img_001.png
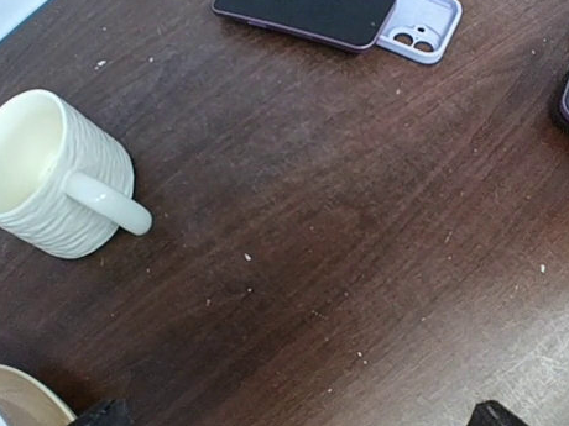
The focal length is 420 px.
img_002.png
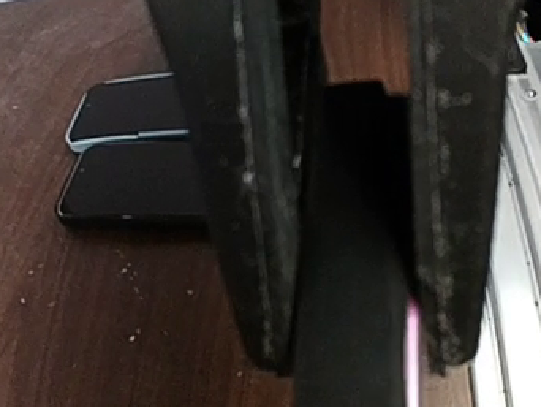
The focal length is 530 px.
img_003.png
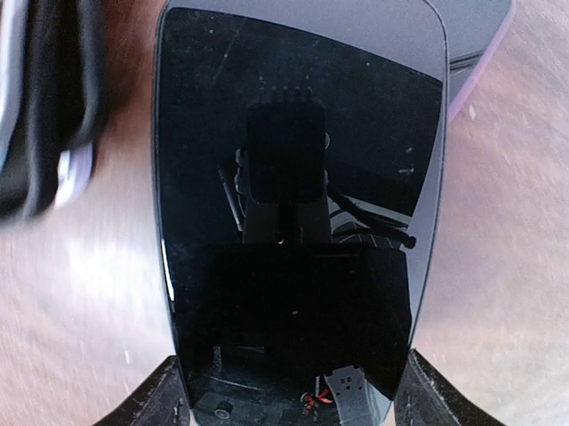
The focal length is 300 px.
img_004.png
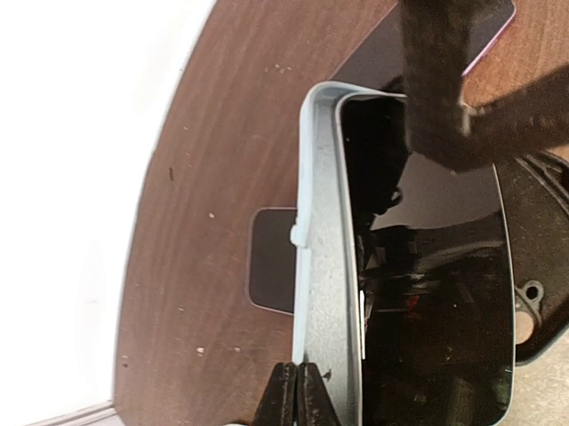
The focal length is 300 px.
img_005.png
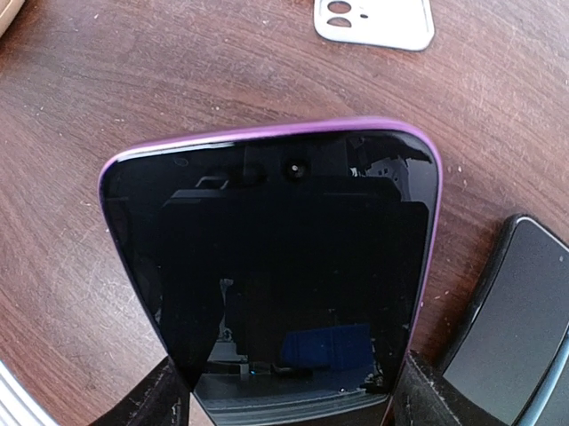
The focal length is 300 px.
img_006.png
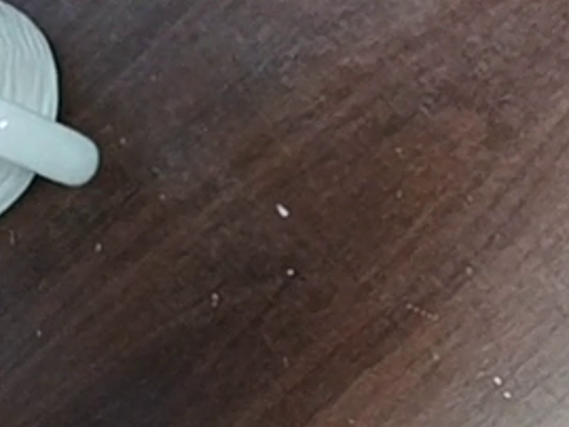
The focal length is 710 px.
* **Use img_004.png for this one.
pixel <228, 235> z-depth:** 253 mm
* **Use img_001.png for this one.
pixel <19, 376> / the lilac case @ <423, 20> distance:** 410 mm
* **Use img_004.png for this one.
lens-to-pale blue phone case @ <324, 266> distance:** 97 mm
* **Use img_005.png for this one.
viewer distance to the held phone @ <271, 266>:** 66 mm
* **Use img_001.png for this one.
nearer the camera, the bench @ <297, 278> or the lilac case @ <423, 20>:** the bench
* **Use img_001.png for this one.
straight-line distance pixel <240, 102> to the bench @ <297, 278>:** 139 mm
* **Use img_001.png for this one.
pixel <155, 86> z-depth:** 326 mm
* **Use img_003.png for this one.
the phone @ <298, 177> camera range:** 73 mm
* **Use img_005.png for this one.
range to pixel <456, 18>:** 165 mm
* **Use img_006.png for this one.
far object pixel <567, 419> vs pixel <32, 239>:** pixel <32, 239>
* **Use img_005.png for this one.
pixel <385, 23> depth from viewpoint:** 160 mm
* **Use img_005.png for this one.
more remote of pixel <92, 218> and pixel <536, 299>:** pixel <92, 218>
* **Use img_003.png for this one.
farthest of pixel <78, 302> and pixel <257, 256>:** pixel <78, 302>
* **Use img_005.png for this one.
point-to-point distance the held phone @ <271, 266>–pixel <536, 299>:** 149 mm
